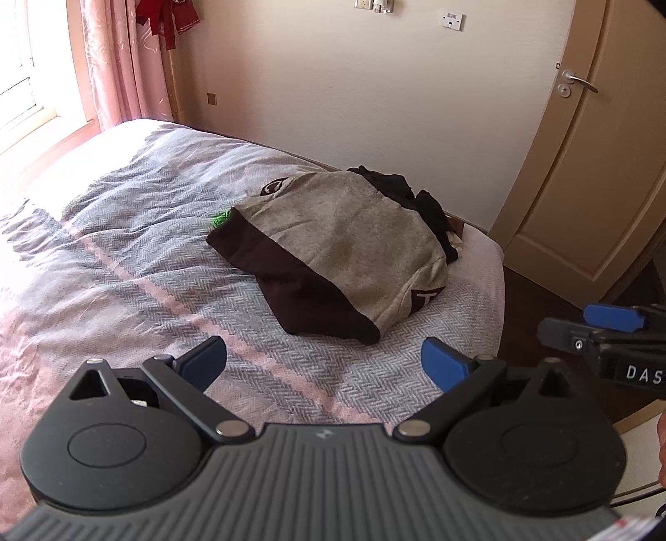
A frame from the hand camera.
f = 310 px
* **straight-line distance the wooden door at column 583, row 167 to the point at column 447, row 468 (centimeters):** 163.4
* **the bed at column 125, row 250 z-depth (centimeters):** 60.5
* **measured depth of the grey garment at column 346, row 225 (centimeters):** 65.9
* **camera distance difference the point at column 369, row 64 vs the wooden door at column 583, row 167 (centimeters):** 35.4
* **the point at column 492, row 100 observed depth (centimeters):** 119.7
